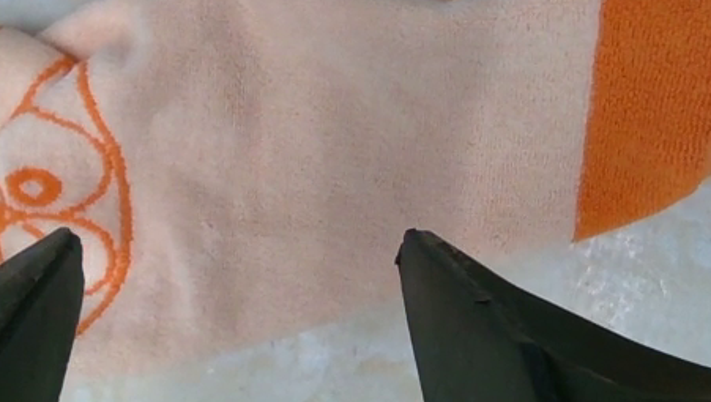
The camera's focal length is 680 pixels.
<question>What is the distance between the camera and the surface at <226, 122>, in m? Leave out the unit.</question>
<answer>0.275</answer>
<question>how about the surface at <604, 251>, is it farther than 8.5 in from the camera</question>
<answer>Yes</answer>
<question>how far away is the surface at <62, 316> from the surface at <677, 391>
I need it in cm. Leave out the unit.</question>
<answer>10.5</answer>
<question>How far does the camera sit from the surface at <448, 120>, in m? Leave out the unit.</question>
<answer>0.272</answer>
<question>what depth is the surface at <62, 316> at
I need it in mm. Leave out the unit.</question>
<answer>129</answer>
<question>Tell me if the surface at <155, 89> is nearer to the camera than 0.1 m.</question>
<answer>No</answer>
